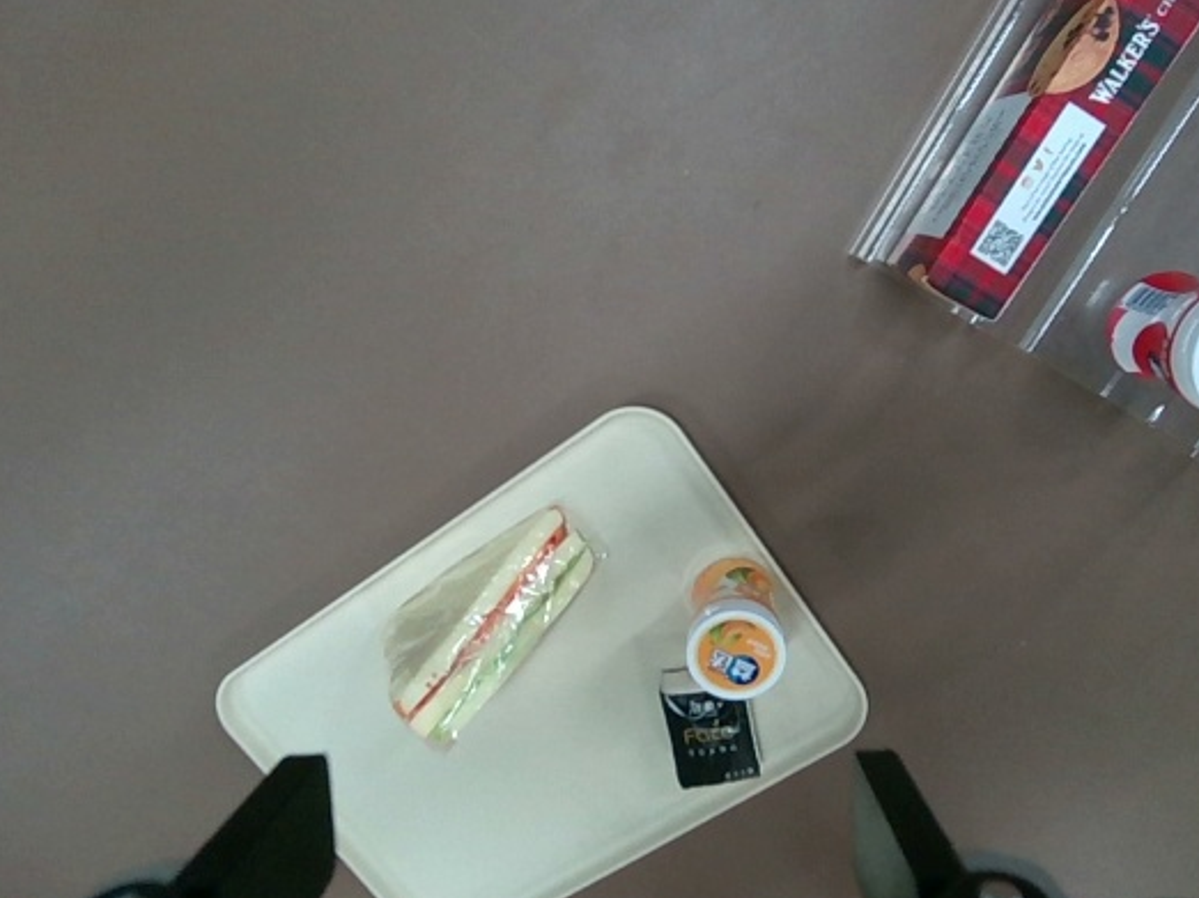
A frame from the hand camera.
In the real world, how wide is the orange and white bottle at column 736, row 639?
0.050 m
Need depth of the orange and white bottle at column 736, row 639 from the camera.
0.483 m
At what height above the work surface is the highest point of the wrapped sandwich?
0.042 m
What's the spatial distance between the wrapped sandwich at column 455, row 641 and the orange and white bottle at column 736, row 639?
0.184 m
